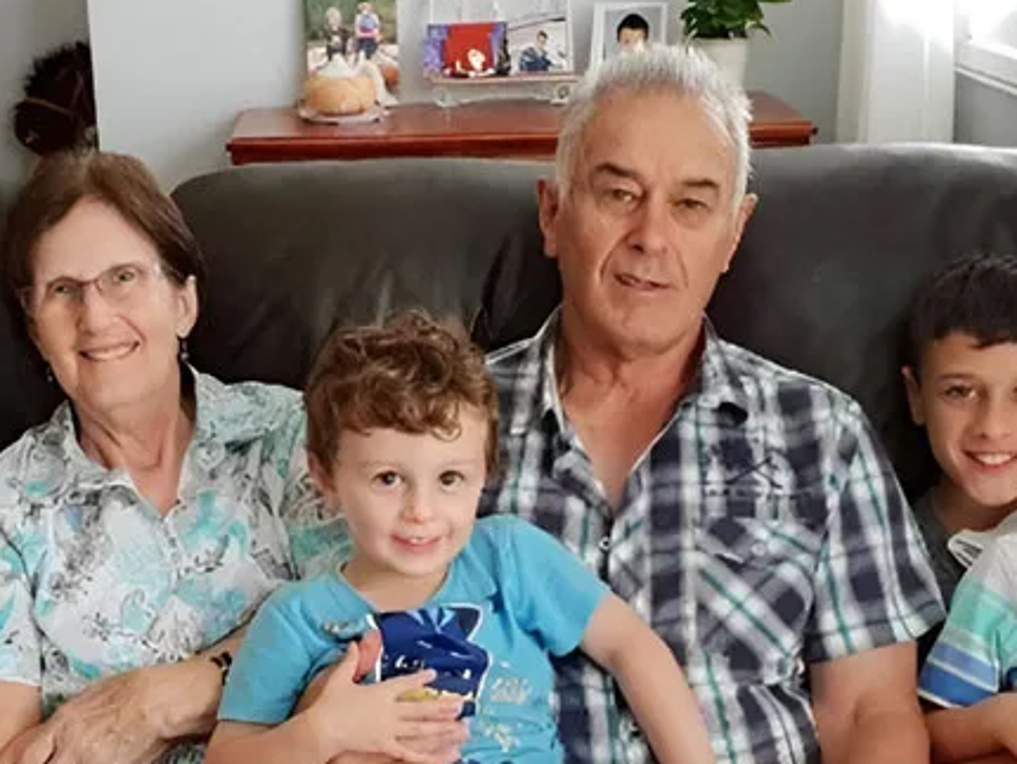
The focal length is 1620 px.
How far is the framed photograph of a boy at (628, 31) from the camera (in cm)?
395.1
